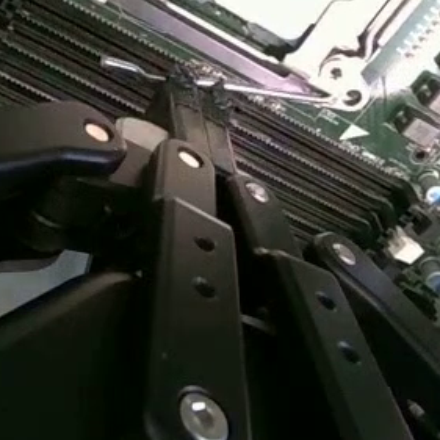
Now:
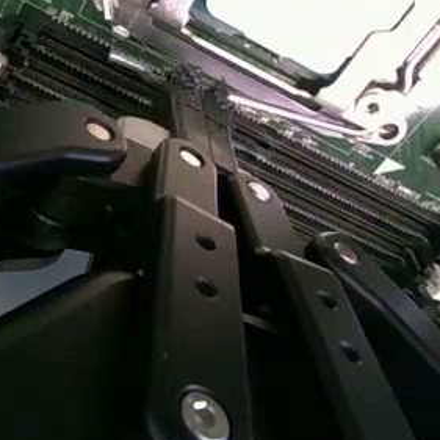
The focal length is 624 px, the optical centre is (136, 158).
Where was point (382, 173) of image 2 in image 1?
[348, 138]
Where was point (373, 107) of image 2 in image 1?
[336, 72]
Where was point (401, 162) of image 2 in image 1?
[365, 128]
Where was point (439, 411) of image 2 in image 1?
on the gripper
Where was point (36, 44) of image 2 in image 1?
[21, 10]
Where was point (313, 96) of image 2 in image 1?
[281, 62]
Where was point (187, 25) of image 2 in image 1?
out of view
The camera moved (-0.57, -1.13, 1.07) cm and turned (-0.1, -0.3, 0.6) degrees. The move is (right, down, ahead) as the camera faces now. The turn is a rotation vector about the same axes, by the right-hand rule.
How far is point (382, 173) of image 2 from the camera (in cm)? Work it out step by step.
In image 1: (348, 138)
Lens distortion: small
Without the rotation = (348, 138) rotated by (0.1, 0.3, -0.6) degrees = (351, 135)
Disparity in y = 135 - 173 = -38 px
Pixels from centre = 135 - 158 = -23 px
Depth = (focal length * move down - pixels from centre * move ahead) / disparity = (624 * (-1.13) - (-23) * 1.07) / (-38) = (-705.12 - (-24.61)) / (-38) = -680.51 / (-38) = 17.9 cm
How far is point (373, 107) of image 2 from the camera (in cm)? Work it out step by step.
In image 1: (336, 72)
Lens distortion: small
Without the rotation = (336, 72) rotated by (0.1, 0.3, -0.6) degrees = (339, 69)
Disparity in y = 69 - 107 = -38 px
Pixels from centre = 69 - 158 = -89 px
Depth = (focal length * move down - pixels from centre * move ahead) / disparity = (624 * (-1.13) - (-89) * 1.07) / (-38) = (-705.12 - (-95.23)) / (-38) = -609.89 / (-38) = 16.0 cm
